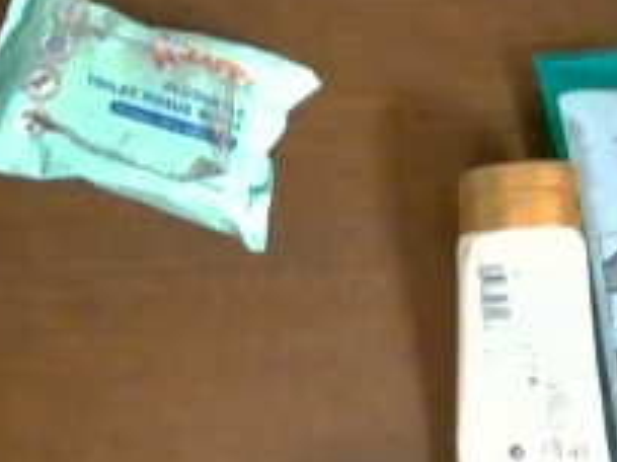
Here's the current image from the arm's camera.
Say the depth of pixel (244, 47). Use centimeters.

Roughly 38.5 centimeters

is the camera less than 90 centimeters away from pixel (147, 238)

Yep

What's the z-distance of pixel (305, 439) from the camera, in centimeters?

Roughly 40.1 centimeters

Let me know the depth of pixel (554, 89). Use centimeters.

Roughly 43.4 centimeters

